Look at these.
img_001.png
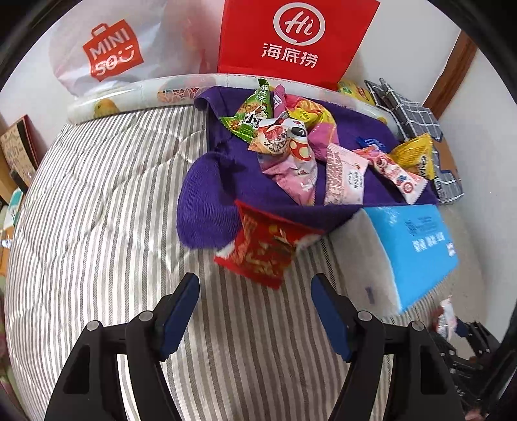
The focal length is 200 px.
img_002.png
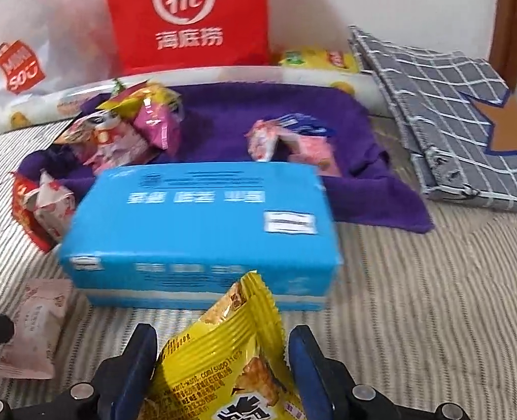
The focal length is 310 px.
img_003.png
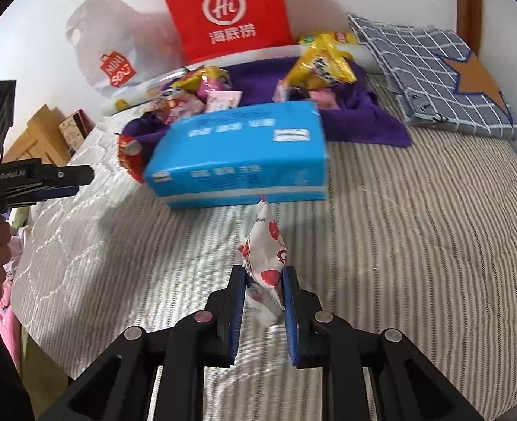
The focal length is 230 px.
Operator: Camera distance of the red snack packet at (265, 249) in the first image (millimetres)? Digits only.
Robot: 117
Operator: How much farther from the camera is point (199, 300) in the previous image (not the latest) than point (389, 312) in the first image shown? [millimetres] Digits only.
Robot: 66
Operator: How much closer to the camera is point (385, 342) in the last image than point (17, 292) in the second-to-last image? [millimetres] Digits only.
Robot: 128
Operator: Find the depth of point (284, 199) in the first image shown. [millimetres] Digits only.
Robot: 186
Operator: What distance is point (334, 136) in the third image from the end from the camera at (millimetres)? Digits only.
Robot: 189
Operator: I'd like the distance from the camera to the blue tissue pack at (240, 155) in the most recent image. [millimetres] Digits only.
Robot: 167
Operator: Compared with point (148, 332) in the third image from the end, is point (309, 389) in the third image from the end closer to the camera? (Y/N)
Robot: N
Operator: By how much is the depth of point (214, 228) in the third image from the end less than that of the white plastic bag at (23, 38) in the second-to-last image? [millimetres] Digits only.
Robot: 182
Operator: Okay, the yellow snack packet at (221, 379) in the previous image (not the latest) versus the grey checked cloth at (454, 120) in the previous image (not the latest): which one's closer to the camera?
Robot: yellow snack packet
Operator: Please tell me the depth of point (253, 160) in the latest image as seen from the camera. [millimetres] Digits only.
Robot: 163
